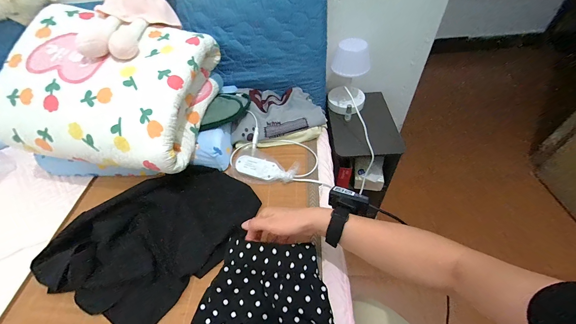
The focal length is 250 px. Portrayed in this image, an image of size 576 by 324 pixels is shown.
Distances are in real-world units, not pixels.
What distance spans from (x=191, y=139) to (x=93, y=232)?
25.4 centimetres

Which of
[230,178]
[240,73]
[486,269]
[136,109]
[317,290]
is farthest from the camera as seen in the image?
[240,73]

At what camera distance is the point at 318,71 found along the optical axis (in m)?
0.744

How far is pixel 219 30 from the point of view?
675 mm

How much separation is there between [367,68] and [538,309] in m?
0.630

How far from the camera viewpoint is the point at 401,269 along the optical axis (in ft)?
1.232

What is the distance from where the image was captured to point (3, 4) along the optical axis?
59.2 cm

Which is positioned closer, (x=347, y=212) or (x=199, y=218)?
(x=347, y=212)

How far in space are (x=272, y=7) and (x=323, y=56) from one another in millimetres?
187

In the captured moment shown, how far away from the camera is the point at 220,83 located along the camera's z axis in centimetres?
70.6

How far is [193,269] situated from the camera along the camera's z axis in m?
0.479

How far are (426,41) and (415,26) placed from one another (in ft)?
0.203

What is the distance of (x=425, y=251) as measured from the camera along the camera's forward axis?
0.351 metres

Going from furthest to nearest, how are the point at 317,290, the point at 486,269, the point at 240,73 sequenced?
the point at 240,73 → the point at 317,290 → the point at 486,269

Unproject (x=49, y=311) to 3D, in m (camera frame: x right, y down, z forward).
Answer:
(-0.431, 0.271, 0.446)

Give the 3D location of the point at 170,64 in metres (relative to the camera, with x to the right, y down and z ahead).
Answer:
(-0.242, -0.201, 0.507)

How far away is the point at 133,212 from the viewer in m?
0.492

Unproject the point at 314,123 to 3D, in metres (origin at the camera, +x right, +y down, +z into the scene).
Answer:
(0.071, -0.104, 0.660)

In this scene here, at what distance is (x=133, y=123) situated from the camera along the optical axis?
46.1cm

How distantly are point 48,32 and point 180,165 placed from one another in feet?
1.302

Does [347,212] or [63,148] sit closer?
[347,212]

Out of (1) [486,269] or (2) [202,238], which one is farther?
(2) [202,238]

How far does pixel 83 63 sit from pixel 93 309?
18.52 inches
